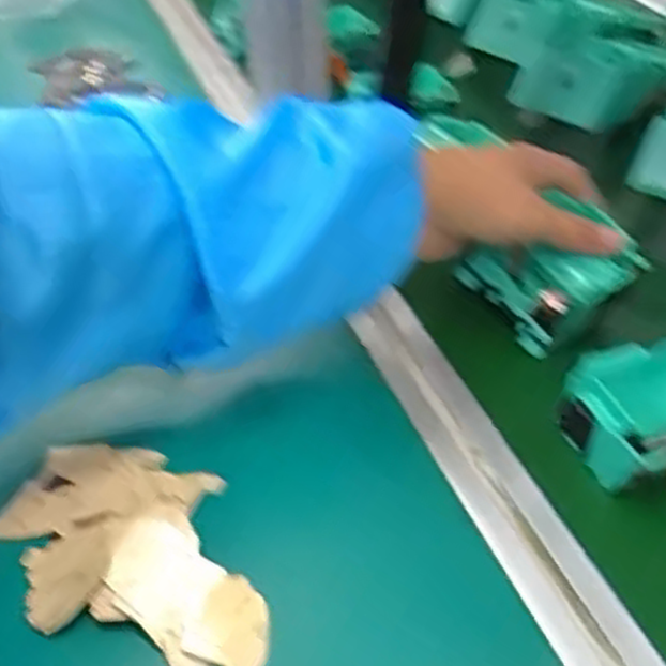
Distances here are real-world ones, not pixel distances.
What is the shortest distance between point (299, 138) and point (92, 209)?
10.5cm

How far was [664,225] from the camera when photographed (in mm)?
576

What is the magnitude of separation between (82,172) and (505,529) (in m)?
0.239

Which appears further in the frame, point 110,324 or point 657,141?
point 657,141

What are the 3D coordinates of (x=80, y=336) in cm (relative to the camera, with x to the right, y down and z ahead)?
(-10.9, 0.2, 37.9)

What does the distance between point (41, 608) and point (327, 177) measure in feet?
0.749

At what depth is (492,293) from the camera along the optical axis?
49.9 centimetres

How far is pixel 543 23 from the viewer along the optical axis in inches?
28.20

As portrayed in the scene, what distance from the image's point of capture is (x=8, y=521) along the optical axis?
402 mm

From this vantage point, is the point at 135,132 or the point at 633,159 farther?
the point at 633,159

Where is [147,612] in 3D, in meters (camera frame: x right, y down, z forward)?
(-0.077, 0.116, 0.349)

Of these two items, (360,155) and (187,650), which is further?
(360,155)

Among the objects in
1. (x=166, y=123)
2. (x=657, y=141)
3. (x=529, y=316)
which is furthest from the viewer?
(x=657, y=141)

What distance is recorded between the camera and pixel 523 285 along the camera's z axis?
486 mm

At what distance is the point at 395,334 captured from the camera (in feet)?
1.627

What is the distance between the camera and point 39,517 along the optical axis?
406 mm

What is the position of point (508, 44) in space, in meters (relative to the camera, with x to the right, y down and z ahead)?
(0.144, -0.234, 0.730)

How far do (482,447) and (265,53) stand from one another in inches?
11.45

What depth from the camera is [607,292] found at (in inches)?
18.47

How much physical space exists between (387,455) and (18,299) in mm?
185

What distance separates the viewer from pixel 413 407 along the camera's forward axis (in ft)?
1.484

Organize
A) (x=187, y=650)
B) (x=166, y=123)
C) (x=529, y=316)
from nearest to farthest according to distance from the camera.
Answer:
(x=187, y=650), (x=166, y=123), (x=529, y=316)
